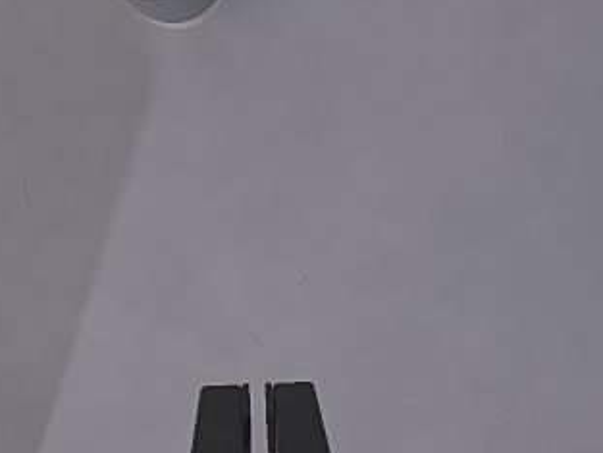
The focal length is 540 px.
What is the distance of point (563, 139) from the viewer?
10.09 inches

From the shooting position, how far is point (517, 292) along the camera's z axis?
0.270 m

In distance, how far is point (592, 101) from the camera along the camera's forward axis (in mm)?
254

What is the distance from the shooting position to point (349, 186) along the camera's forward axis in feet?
0.824

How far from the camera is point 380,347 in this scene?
270mm

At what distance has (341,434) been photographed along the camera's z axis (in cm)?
27.8

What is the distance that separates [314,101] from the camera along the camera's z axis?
0.792 ft

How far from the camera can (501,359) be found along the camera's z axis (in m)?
0.277
